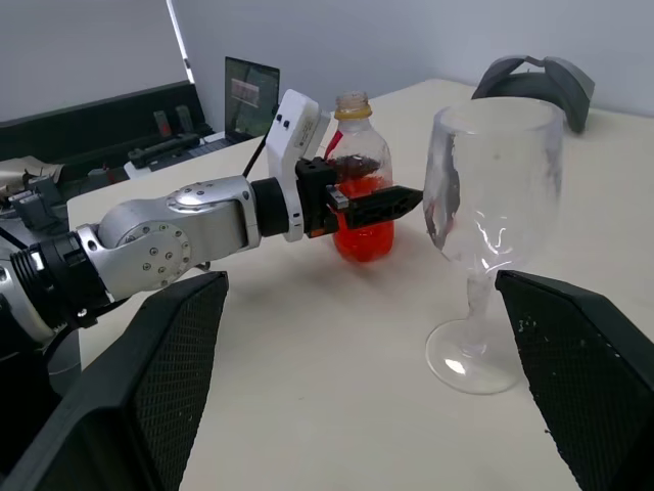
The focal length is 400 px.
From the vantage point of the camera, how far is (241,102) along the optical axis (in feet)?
3.24

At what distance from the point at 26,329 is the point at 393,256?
11.77 inches

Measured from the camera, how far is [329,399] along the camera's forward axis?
0.28 m

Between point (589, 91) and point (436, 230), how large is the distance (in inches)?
19.10

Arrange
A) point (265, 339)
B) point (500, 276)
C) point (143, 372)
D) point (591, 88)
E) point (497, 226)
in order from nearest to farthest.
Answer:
point (143, 372)
point (500, 276)
point (497, 226)
point (265, 339)
point (591, 88)

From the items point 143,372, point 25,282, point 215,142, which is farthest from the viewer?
point 215,142

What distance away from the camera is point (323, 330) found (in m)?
0.33

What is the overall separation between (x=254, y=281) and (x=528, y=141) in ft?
0.91

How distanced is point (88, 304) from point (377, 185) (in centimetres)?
23.9

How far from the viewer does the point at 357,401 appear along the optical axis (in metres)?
0.27

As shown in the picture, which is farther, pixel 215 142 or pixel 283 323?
pixel 215 142

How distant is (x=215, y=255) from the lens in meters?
0.31

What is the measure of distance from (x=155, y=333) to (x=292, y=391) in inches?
9.27

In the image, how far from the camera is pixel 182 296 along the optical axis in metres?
0.08

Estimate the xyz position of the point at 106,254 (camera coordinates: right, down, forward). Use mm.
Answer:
(-142, 7, 265)

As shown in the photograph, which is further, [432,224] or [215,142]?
[215,142]

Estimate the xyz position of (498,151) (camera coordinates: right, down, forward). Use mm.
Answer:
(79, -41, 177)

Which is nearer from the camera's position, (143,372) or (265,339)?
(143,372)

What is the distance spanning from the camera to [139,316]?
0.238 feet

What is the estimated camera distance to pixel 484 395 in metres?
0.26

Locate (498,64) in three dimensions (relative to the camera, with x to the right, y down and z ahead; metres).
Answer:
(0.267, -0.270, 0.600)

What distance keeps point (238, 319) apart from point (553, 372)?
0.975 feet

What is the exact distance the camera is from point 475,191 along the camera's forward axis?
191 mm
